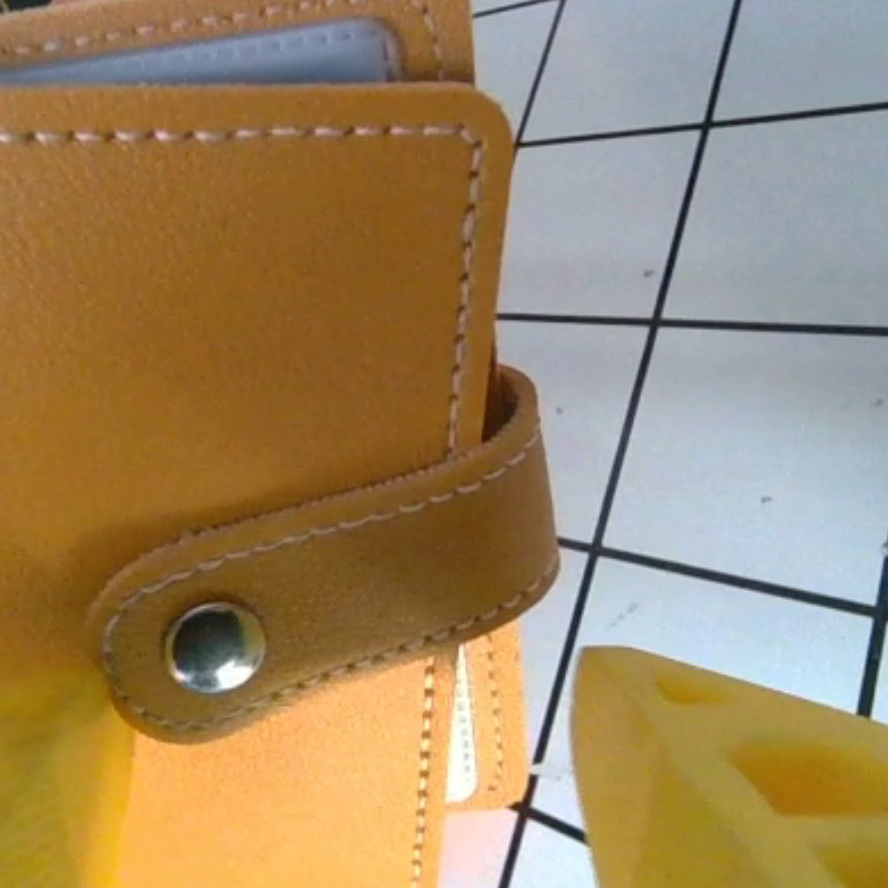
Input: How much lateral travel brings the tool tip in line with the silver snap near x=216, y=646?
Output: left by 0.012 metres
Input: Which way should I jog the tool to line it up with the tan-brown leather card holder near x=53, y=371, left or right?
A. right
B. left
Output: B.
